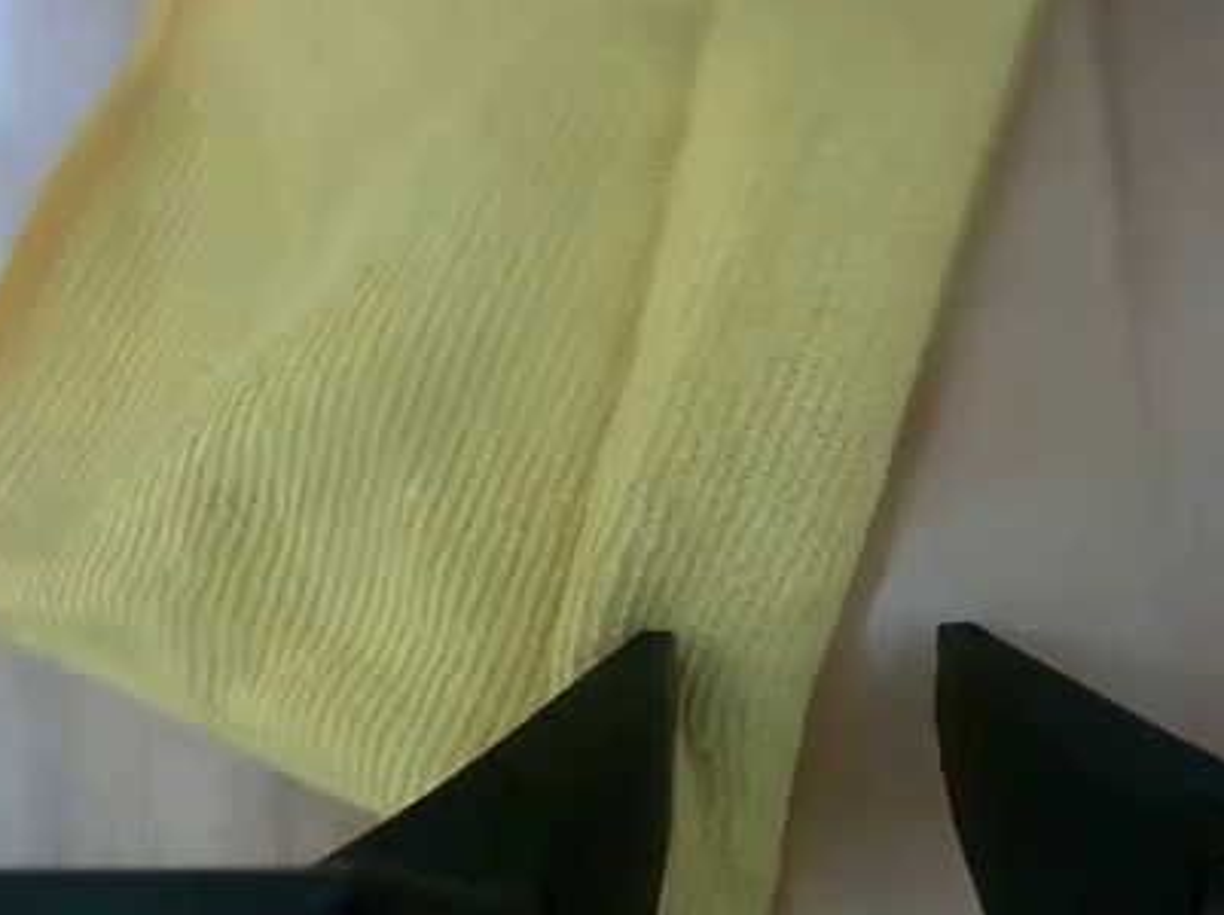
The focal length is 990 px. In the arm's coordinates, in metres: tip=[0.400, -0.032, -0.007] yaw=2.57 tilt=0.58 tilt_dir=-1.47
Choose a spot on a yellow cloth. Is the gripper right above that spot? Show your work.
Yellow cloth: at (413, 401)
Spot straight below the gripper: (796, 672)
Gap right in the picture ~ -0.044 m
Gap up in the picture ~ 0.032 m
Picture right, in the arm's axes = (cos(yaw), sin(yaw)) = (cos(2.57), sin(2.57)) = (-0.841, 0.541)
Picture up, in the arm's axes = (-sin(yaw), cos(yaw)) = (-0.541, -0.841)
Move = gap right * picture right + gap up * picture up = -0.044 * (-0.841, 0.541) + 0.032 * (-0.541, -0.841) = (0.020, -0.051) m
Goal = tip + move = (0.400, -0.032) + (0.020, -0.051) = (0.420, -0.083) m
Distance to move = sqrt(0.020**2 + (-0.051)**2) = 0.055 m
Lined up (within 0.02 m)? 0.055 >= 0.02, so no
